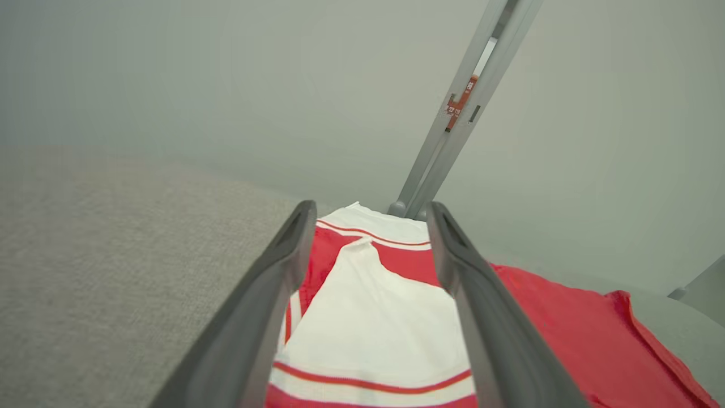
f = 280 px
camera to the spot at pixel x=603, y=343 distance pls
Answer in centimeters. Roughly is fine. roughly 26 centimeters
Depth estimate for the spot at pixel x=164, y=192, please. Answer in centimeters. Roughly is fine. roughly 25 centimeters
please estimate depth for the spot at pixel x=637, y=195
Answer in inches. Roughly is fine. roughly 25 inches
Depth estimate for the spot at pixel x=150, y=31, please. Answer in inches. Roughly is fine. roughly 18 inches
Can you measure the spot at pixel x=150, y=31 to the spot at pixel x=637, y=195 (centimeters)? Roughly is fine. roughly 109 centimeters
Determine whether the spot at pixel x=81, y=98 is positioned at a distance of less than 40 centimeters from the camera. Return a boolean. false
